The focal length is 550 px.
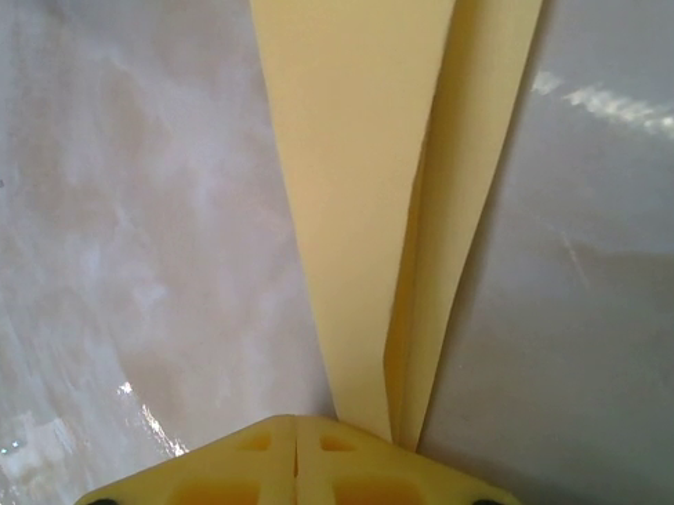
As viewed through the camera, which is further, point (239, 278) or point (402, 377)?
point (239, 278)

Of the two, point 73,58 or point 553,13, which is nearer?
point 553,13

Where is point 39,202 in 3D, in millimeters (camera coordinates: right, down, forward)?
(-90, -15, 158)

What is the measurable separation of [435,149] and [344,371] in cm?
3.7

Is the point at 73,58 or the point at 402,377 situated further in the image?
the point at 73,58

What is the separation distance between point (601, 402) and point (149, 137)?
0.319 ft

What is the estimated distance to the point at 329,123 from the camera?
82 millimetres

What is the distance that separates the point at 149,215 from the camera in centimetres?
11.9

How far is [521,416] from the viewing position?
0.071 meters

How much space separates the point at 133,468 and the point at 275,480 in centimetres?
9.1

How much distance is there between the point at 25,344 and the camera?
0.181 metres

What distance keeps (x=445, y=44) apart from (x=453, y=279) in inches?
1.19

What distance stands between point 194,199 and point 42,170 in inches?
2.95

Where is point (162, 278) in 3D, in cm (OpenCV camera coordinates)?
(-3.9, 0.6, 11.9)

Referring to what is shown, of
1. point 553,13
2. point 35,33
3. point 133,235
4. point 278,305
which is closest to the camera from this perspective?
point 553,13

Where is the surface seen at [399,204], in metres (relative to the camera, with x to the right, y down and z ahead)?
(0.009, -0.007, 0.076)

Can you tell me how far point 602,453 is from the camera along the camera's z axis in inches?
2.56

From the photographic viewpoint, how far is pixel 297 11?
81 millimetres

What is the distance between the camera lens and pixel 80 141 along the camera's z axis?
136mm

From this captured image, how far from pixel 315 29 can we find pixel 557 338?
5.4 centimetres

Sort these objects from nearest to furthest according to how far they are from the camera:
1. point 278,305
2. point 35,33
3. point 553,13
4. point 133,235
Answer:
point 553,13, point 278,305, point 133,235, point 35,33

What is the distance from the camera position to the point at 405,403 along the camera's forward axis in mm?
81

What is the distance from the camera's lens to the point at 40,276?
0.538 ft
